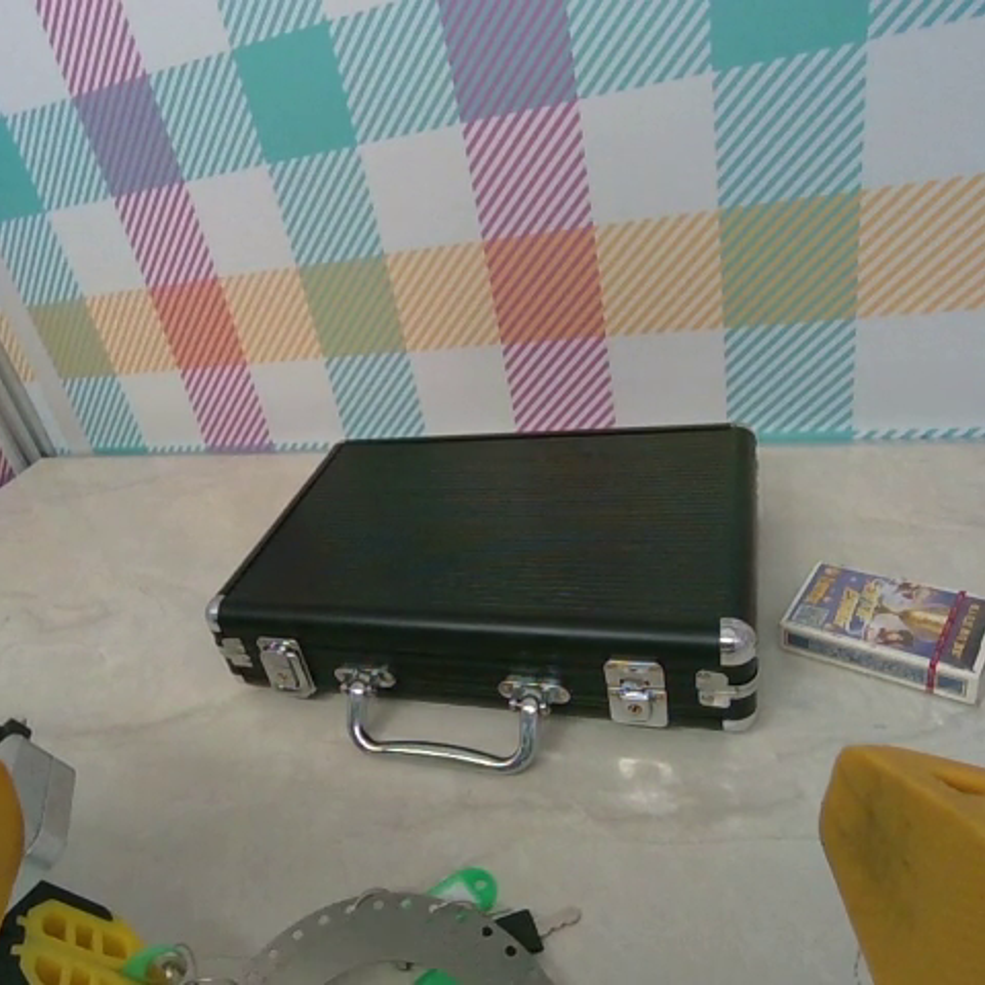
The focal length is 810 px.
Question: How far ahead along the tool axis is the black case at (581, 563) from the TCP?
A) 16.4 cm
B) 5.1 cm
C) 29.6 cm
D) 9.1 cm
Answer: C)

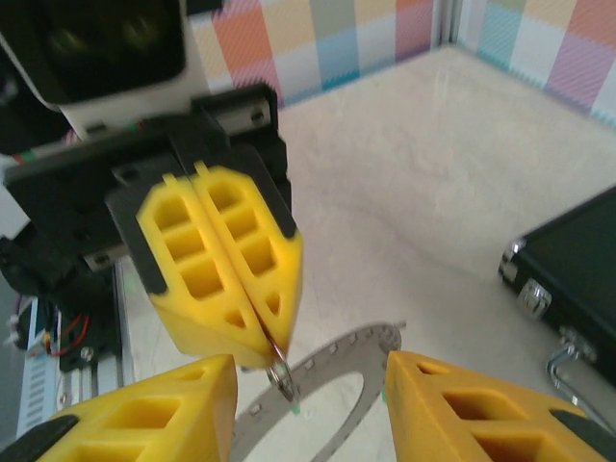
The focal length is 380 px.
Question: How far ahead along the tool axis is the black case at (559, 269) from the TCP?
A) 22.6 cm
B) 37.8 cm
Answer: A)

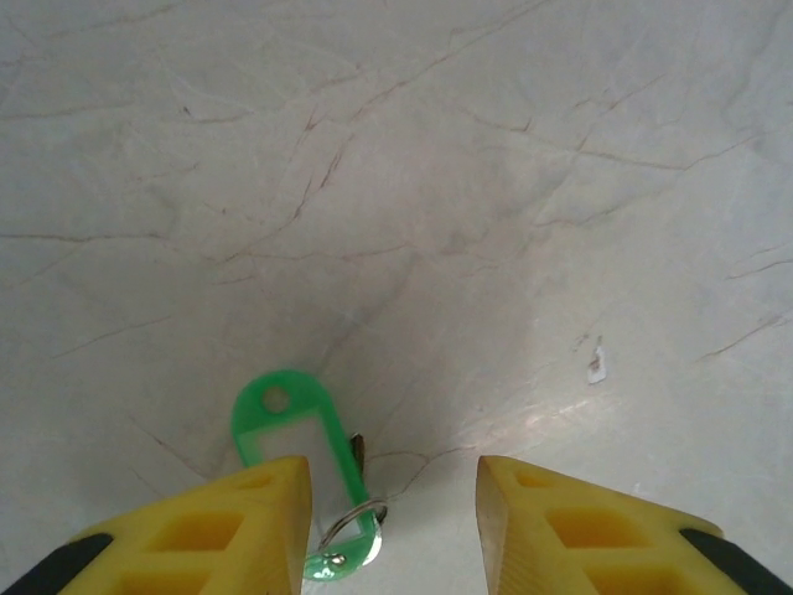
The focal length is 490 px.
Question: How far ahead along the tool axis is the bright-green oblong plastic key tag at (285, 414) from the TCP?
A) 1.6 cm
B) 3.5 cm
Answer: A)

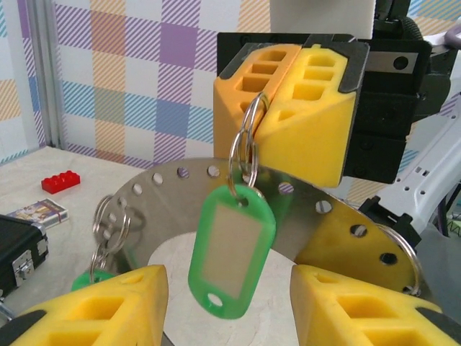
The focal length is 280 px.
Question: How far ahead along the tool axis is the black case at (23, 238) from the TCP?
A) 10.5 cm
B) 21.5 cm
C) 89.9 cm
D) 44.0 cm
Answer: B)

